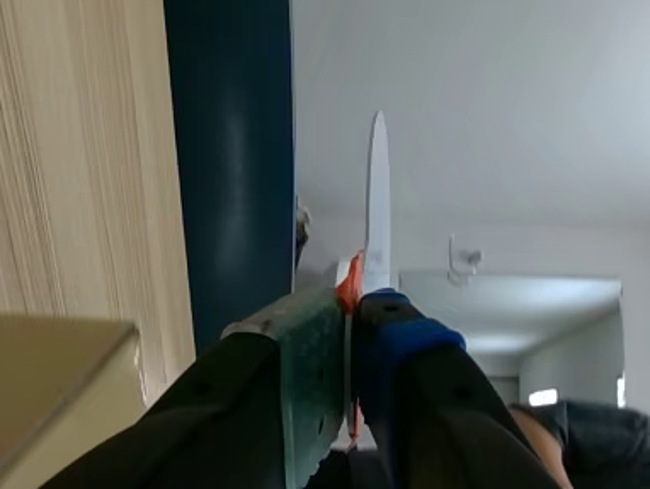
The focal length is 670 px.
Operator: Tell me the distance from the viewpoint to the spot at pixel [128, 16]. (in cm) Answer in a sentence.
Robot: From the lens, the spot at pixel [128, 16] is about 44.4 cm away.
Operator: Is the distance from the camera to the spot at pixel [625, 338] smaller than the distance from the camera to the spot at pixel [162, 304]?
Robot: Nope
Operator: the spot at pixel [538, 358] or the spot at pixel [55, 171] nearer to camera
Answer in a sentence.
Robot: Comparing the spot at pixel [538, 358] and the spot at pixel [55, 171], the smaller distance from the camera belongs to the spot at pixel [55, 171].
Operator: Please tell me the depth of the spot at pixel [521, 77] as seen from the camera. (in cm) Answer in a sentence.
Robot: From the viewpoint of this photo, the spot at pixel [521, 77] is 160.5 cm away.
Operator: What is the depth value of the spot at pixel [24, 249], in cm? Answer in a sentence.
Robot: The camera sees the spot at pixel [24, 249] at a depth of 33.1 cm.
